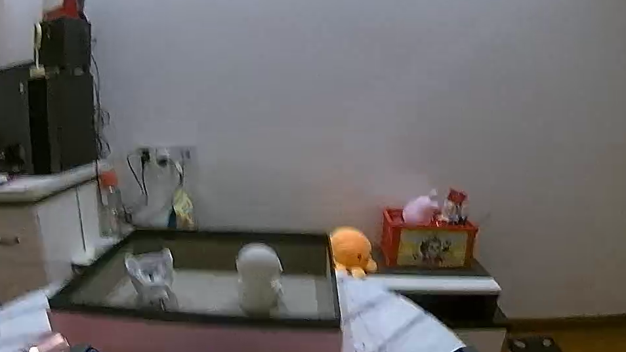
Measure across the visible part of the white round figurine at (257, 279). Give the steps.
Actual size ~ 4.8 cm
Edges: (237, 281), (281, 277)
Size in the image = sqrt((281 - 237)**2 + (281 - 277)**2) = 44 px
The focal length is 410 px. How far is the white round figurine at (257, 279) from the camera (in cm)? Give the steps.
Depth = focal length * actual size / size in the image = 410 * 4.8 / 44 = 44.7 cm
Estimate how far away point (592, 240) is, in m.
1.461
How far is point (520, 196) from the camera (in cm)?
145.4
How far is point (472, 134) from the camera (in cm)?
140.7
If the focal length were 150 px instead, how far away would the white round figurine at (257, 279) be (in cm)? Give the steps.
Depth = focal length * actual size / size in the image = 150 * 4.8 / 44 = 16.4 cm
